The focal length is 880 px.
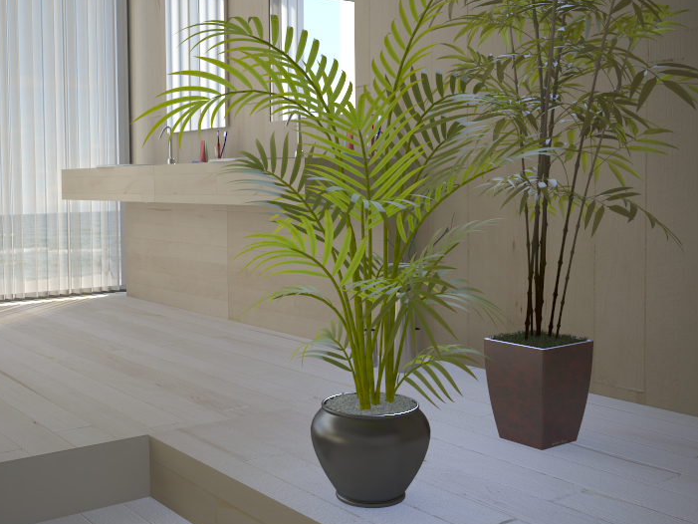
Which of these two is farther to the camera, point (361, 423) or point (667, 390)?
point (667, 390)

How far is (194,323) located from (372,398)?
252 cm

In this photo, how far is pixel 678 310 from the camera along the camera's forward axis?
8.73ft

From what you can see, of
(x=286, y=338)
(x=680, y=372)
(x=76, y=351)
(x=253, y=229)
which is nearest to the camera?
(x=680, y=372)

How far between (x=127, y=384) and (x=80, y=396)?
0.22 m

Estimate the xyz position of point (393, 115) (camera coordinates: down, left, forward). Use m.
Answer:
(-0.59, -0.18, 3.56)

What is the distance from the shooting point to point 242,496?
6.68 ft

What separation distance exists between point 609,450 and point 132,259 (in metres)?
3.57

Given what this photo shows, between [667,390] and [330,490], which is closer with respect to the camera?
[330,490]

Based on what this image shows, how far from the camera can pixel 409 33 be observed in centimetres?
175

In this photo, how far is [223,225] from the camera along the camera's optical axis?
173 inches

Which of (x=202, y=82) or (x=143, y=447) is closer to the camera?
(x=143, y=447)

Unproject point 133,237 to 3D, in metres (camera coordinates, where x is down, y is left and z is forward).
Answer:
(-0.15, 1.29, 5.22)

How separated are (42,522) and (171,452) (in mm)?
365

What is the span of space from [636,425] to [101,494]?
4.85 ft

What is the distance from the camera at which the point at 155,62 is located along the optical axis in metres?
5.16

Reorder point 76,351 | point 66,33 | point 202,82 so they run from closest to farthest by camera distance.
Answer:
point 76,351 < point 202,82 < point 66,33

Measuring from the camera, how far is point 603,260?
2846 millimetres

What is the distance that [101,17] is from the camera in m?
5.18

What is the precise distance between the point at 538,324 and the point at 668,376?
57 cm

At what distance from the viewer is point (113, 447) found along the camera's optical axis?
7.68 feet

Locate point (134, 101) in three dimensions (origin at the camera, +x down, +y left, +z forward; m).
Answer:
(-1.01, 1.34, 5.41)

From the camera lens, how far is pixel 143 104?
17.4 ft
